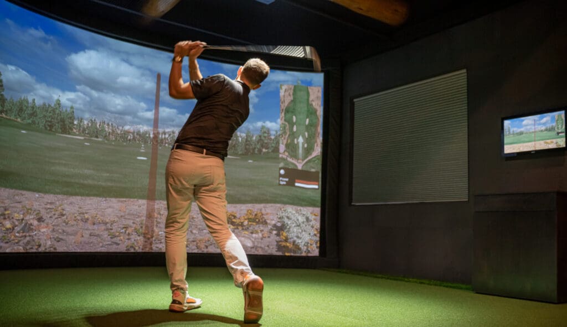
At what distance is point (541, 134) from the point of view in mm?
4309

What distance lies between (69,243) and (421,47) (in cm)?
474

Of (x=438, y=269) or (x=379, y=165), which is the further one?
(x=379, y=165)

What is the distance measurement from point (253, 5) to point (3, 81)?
2.87 meters

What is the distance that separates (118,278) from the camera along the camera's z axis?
4371mm

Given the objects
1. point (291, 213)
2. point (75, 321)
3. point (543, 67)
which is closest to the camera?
point (75, 321)

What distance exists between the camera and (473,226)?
4.46 m

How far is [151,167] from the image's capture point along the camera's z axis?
5.99 m

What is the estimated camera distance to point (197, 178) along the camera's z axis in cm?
257

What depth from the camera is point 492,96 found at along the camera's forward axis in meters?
4.81

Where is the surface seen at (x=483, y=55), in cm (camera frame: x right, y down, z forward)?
(215, -116, 494)

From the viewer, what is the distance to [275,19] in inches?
219

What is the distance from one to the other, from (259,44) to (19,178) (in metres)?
3.40

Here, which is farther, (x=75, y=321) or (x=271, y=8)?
(x=271, y=8)

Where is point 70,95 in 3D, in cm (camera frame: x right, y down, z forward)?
(-257, -81, 555)

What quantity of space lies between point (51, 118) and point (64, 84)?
1.50 ft

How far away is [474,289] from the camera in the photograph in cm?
411

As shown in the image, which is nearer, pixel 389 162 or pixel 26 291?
pixel 26 291

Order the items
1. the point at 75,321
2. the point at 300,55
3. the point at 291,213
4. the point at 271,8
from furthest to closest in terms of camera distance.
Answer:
the point at 291,213
the point at 271,8
the point at 300,55
the point at 75,321

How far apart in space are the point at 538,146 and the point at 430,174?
4.17 ft

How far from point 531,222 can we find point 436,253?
1.50m

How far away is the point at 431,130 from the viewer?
17.7 feet

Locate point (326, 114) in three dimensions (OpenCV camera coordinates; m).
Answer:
(0.63, -0.71, 6.66)
